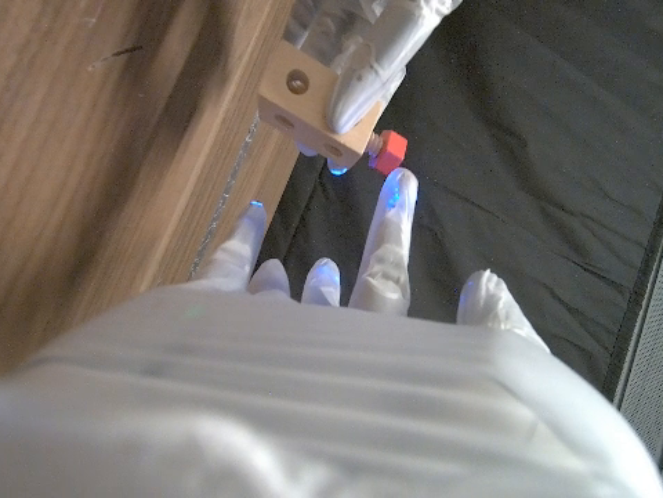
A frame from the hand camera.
i need the depth for the point at (290, 150)
[millimeters] Roughly is fine. Answer in JSON. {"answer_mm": 549}
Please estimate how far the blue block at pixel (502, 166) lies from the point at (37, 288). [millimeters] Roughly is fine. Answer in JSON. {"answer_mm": null}
At which pixel can you see the wooden block, and how far away, in millimeters? Answer in JSON. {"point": [312, 100], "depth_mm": 160}
How much distance separates the camera from the point at (87, 183) in millimeters? Roughly is fine. Answer in JSON. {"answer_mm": 179}
